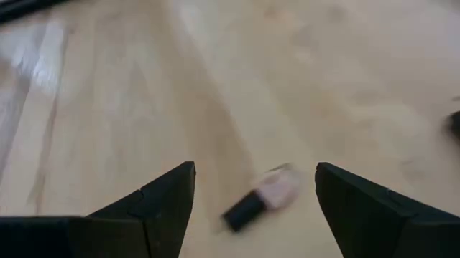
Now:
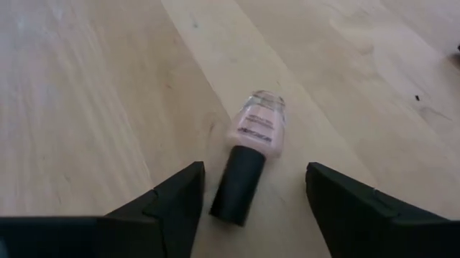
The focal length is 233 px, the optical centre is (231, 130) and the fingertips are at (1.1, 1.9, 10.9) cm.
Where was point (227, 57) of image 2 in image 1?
[264, 132]
